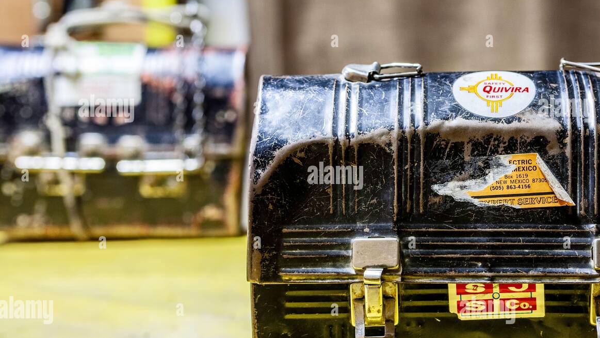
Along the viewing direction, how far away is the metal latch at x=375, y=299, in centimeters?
48.1 cm
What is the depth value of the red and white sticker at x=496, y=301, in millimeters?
491 mm
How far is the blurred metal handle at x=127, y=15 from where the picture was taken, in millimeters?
835 mm
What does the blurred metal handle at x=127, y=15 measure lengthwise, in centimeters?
14.5 cm
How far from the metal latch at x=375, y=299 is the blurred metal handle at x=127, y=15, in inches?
18.2 in
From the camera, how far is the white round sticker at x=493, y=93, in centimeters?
50.3 cm
